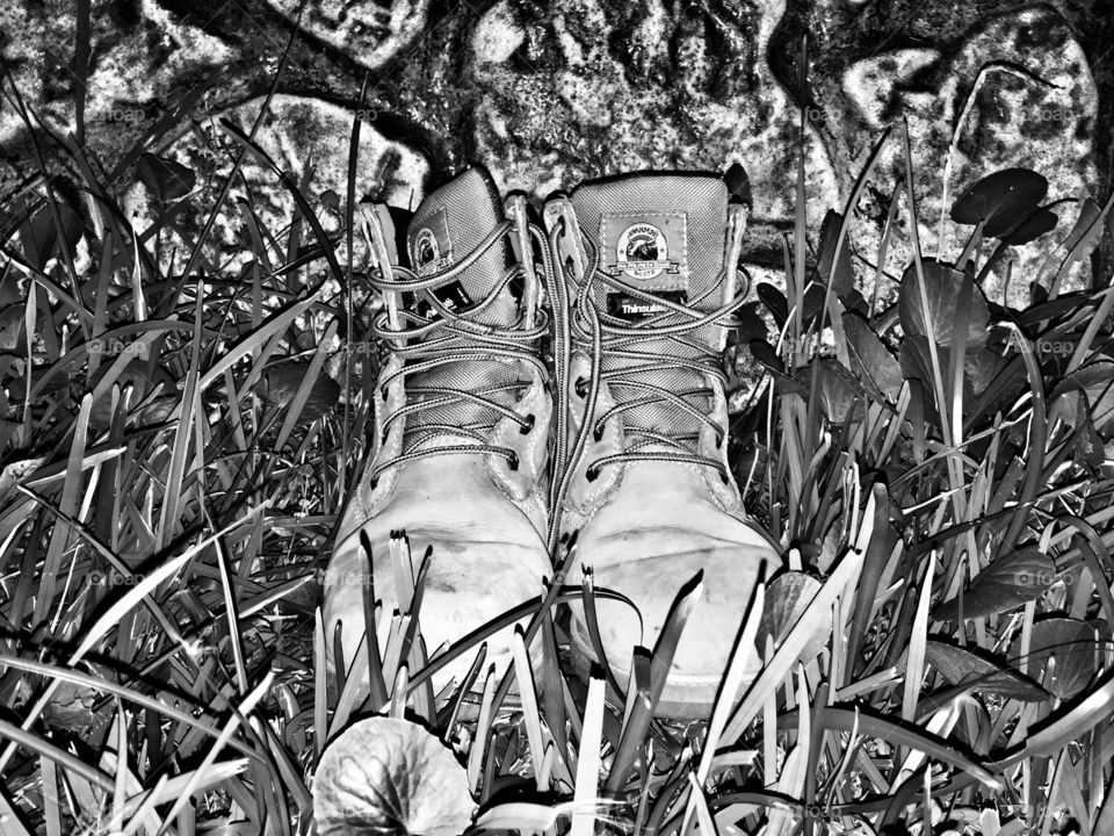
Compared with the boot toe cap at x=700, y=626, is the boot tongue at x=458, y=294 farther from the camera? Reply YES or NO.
YES
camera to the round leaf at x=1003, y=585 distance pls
~68 centimeters
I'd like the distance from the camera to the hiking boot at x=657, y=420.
~83 centimeters
